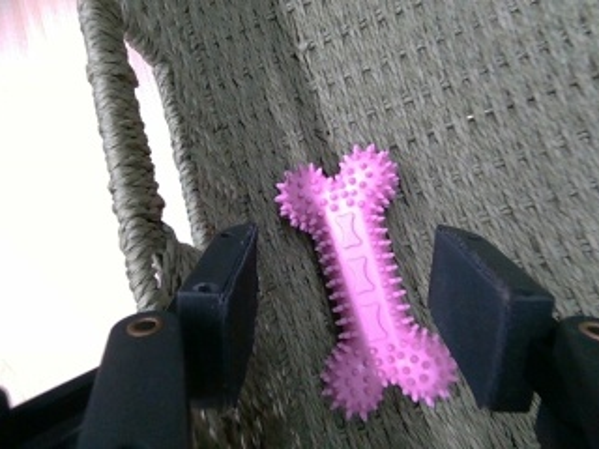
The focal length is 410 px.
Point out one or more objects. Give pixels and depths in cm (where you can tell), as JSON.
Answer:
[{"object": "handle cut-out", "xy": [165, 152]}, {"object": "dog chew toy", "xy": [364, 281], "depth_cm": 17.7}]

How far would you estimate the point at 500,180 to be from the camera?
201 mm

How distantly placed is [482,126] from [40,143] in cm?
26.8

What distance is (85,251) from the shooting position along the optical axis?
9.66 inches

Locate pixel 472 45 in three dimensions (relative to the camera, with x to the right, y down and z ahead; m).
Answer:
(0.092, -0.095, 0.214)

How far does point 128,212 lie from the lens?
0.344ft

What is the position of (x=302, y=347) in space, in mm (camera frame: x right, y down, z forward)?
(2, 61, 204)

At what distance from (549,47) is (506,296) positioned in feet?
0.64

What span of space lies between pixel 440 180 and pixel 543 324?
14.5 cm

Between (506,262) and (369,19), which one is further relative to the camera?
(369,19)

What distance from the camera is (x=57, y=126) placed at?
0.26 meters

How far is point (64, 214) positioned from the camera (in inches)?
9.95

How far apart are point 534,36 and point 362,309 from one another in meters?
0.17

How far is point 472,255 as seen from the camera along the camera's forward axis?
85 mm

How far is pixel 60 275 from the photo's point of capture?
0.25m

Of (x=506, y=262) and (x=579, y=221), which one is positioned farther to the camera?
(x=579, y=221)

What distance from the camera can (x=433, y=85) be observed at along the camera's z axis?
21.5 centimetres

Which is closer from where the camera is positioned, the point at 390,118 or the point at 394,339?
the point at 394,339
